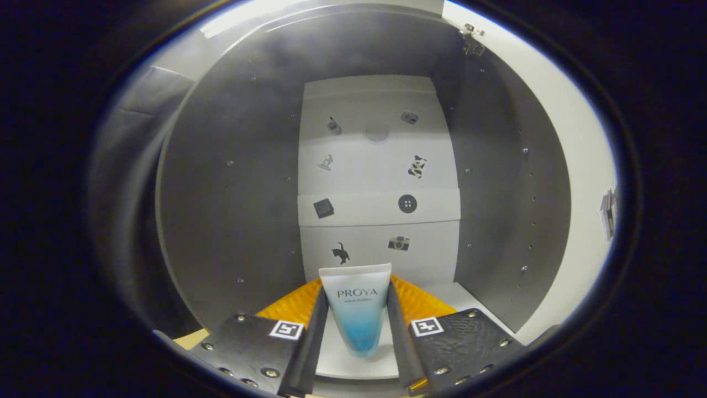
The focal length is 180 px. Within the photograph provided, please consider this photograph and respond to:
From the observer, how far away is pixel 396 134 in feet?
1.28

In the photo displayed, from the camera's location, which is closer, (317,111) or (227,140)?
(227,140)

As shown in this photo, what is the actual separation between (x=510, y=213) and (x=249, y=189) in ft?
1.26

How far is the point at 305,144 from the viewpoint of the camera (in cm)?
40.3

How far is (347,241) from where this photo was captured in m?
0.39

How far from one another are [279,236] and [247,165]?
158mm

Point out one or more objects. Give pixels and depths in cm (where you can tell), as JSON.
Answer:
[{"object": "metal hinge", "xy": [472, 41]}, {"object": "white cabinet floor", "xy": [459, 293], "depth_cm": 30.0}, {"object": "open cabinet", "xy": [232, 182], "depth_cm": 19.2}, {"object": "white back panel", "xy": [378, 165], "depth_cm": 39.2}, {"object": "white cabinet door", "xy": [574, 182]}]

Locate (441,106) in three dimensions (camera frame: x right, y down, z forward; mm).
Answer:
(223, -309, 383)

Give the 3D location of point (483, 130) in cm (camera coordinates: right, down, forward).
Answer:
(21.9, -15.3, 23.4)

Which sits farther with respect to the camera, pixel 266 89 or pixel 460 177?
pixel 460 177

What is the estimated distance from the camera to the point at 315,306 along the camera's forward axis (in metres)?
0.10

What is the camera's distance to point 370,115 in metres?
0.40

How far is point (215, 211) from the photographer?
162 mm

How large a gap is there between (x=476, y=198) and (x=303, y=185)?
0.37 metres

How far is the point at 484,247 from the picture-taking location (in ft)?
0.88

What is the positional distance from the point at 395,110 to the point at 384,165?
17.6cm

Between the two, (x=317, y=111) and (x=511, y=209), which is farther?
(x=317, y=111)

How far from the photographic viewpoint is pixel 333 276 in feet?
0.38
